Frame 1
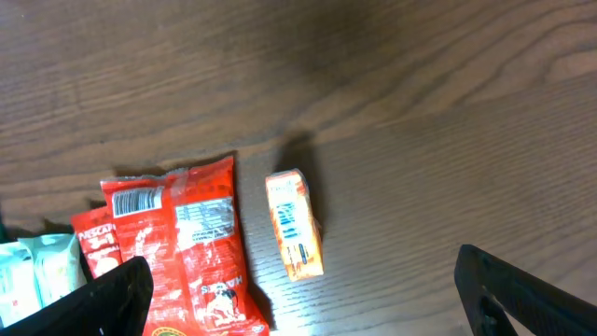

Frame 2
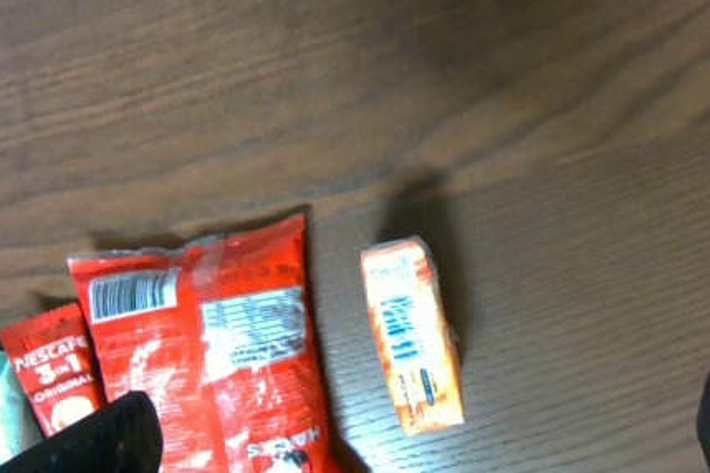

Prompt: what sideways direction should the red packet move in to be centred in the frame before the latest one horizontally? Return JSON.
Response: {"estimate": "right"}

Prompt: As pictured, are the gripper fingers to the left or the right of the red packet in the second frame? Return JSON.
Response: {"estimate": "right"}

